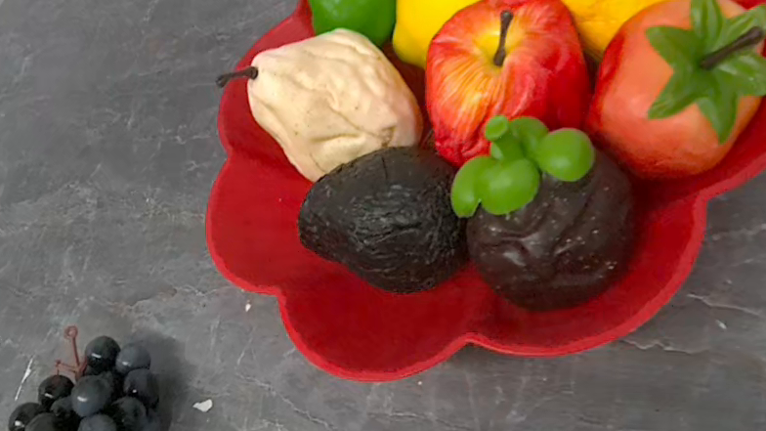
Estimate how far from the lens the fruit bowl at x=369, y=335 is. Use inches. 10.7 in
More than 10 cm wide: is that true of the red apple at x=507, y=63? no
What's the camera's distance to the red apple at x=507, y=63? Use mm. 252 mm
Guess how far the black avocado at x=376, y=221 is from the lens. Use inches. 10.5 in
